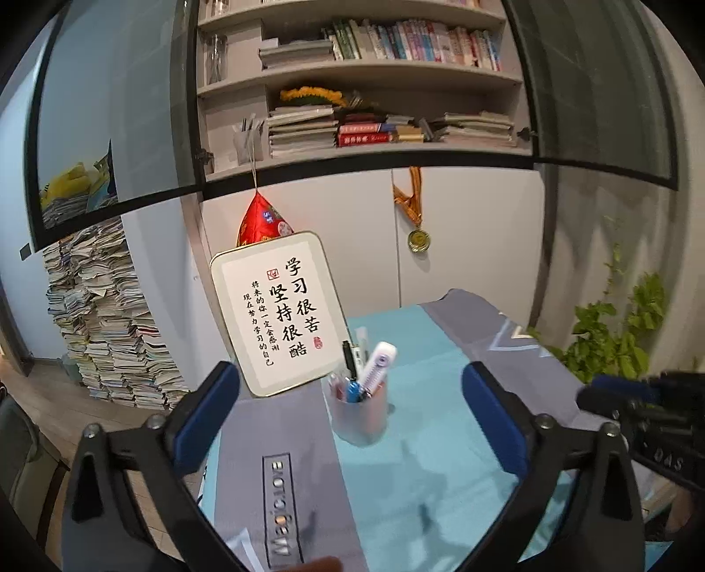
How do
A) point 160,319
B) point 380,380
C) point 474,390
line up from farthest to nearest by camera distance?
point 160,319
point 380,380
point 474,390

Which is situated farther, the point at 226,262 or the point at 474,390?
the point at 226,262

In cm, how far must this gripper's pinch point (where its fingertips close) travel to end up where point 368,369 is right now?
18.3

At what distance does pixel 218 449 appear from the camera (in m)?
0.298

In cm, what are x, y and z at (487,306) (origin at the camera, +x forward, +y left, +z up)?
(57.5, -31.2, -4.4)

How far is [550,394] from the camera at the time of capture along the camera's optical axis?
31.3 centimetres

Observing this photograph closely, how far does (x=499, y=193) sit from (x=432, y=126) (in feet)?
1.094

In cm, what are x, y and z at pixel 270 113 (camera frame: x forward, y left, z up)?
(63.3, 24.0, 50.0)

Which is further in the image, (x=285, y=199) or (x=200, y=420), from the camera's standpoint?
(x=285, y=199)

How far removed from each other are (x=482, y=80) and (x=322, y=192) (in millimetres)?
673

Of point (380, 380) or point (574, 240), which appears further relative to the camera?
point (574, 240)

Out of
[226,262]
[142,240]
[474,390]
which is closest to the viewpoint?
[474,390]

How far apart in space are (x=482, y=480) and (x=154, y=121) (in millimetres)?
938

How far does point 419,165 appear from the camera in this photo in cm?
66.3

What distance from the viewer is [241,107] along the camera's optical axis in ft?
1.963

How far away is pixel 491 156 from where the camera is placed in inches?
26.31

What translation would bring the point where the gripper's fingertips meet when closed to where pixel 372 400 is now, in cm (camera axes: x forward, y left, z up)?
(14.3, -2.1, -8.8)

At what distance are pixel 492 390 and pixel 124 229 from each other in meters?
0.864

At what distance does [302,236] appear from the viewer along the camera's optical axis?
443mm

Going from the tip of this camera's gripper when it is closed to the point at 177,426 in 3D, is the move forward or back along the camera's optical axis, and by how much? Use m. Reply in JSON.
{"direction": "back", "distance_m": 0.068}

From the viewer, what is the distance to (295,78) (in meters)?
0.583

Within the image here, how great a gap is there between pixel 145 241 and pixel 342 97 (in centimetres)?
70.0

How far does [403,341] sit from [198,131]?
729 mm

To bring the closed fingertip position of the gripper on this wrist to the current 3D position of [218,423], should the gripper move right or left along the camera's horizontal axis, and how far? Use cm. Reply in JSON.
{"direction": "left", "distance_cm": 5.1}

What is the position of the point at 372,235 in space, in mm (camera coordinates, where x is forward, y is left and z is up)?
(710, -50, 137)

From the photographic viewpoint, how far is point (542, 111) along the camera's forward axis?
57.2 cm

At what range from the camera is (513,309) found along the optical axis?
87.0 centimetres
